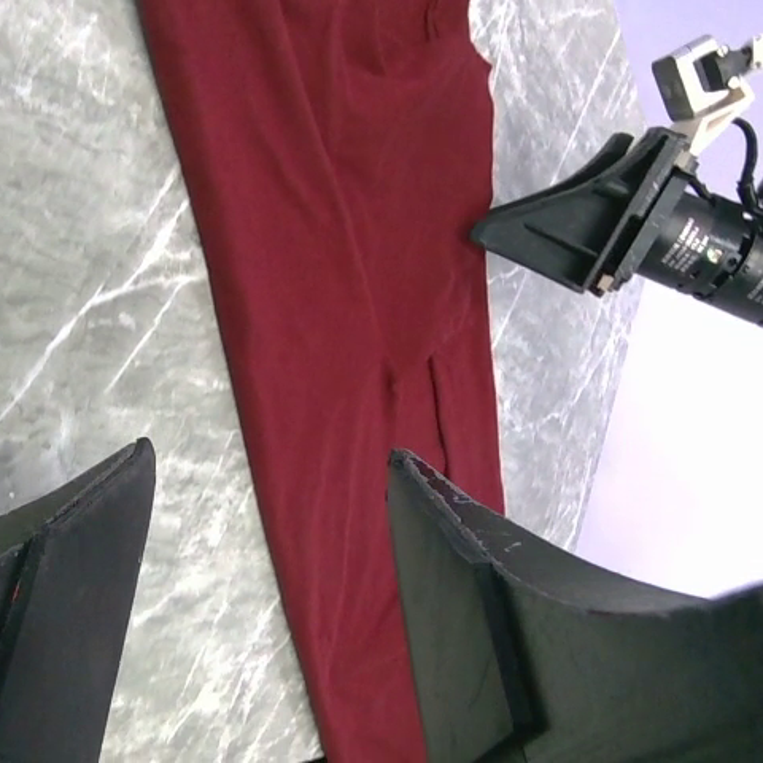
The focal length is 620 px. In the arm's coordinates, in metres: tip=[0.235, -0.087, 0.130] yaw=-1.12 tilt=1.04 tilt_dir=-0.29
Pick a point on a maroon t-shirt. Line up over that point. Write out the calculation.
Maroon t-shirt: at (329, 120)
Where the gripper would land: (27, 390)
Offset right in the image ≈ 0.151 m
Offset up in the image ≈ 0.118 m
Image right, in the arm's axes = (cos(yaw), sin(yaw)) = (cos(-1.12), sin(-1.12)) = (0.436, -0.900)
Image up, in the arm's axes = (-sin(yaw), cos(yaw)) = (0.900, 0.436)
Move = offset right * image right + offset up * image up = 0.151 * (0.436, -0.900) + 0.118 * (0.900, 0.436) = (0.172, -0.084) m
Goal = tip + move = (0.235, -0.087) + (0.172, -0.084) = (0.407, -0.171) m
Length of the move = sqrt(0.172^2 + (-0.084)^2) = 0.191 m
Already lined up (within 0.02 m)? 0.191 >= 0.02, so no
